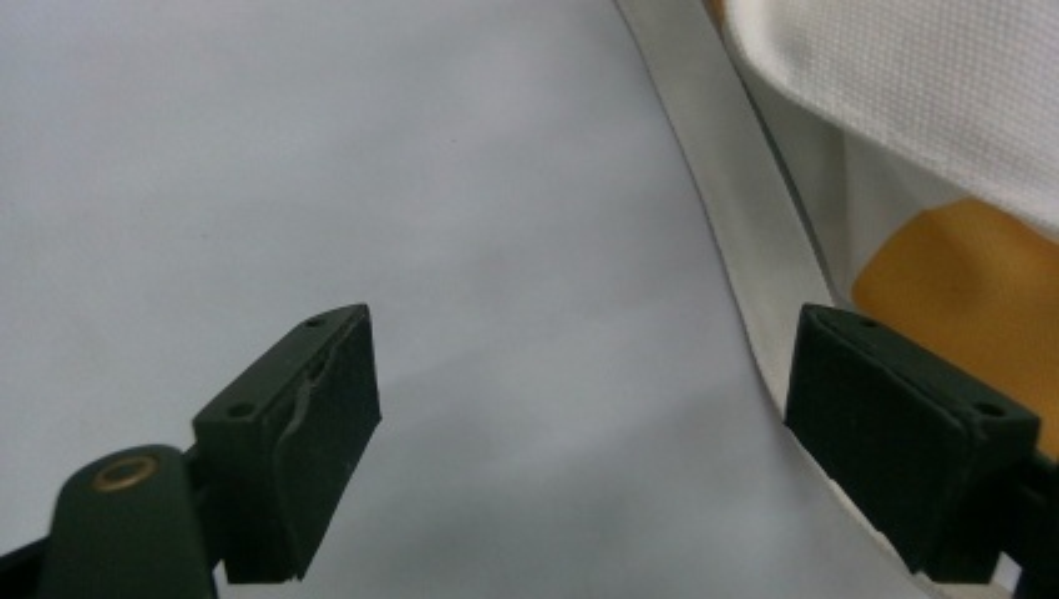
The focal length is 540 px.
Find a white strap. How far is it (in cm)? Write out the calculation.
Pixel: (735, 225)
Edges: (703, 204), (780, 174)
Size in pixels = √((780 − 703)² + (204 − 174)²) = 83 px
Actual size ≈ 2.4 cm
Depth = focal length × actual size ÷ size in pixels = 540 × 2.4 ÷ 83 = 15.6 cm
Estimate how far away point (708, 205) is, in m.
0.165
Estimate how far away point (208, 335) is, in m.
0.137
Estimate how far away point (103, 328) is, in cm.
13.4
